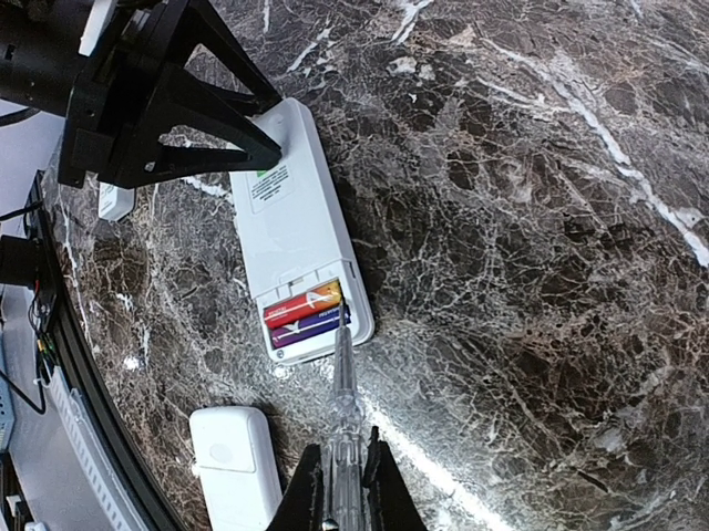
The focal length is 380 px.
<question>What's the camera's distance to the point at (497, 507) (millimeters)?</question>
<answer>132 mm.</answer>
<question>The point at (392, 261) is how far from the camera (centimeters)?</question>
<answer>17.0 cm.</answer>
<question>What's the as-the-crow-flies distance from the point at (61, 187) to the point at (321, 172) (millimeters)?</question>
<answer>428 mm.</answer>
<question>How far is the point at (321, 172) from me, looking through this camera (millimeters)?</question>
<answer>179 mm.</answer>
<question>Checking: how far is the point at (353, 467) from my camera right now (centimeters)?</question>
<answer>7.8 cm.</answer>
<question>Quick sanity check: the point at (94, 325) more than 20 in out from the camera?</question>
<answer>No.</answer>
